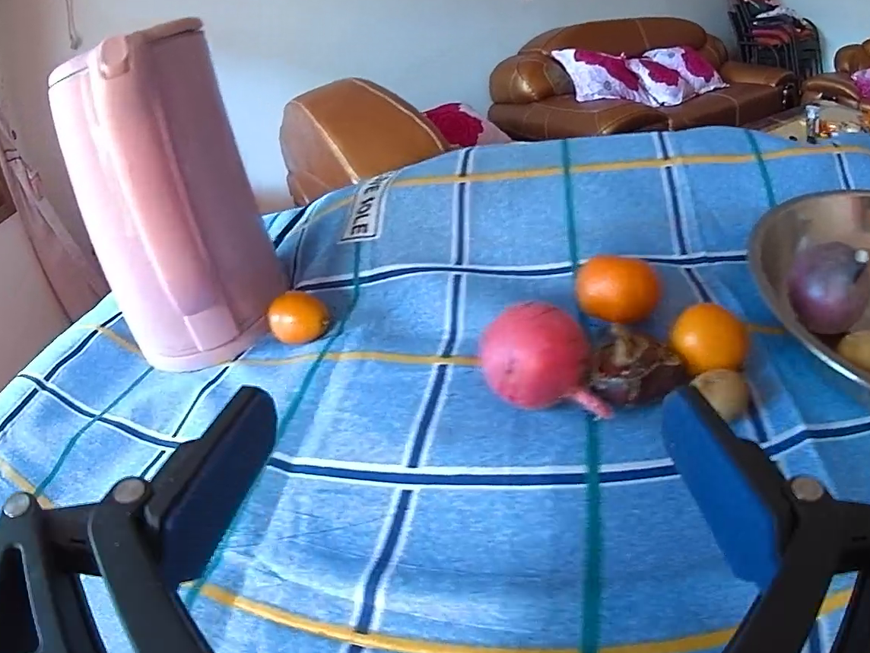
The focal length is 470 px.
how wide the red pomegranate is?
5.3 centimetres
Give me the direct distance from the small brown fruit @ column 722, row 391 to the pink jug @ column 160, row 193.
27.7 centimetres
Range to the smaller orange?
28.5 centimetres
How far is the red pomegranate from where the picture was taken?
19.6 centimetres
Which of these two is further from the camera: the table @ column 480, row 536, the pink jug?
the pink jug
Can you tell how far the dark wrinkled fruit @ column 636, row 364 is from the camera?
19.5 centimetres
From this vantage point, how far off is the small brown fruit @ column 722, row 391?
17.3 centimetres
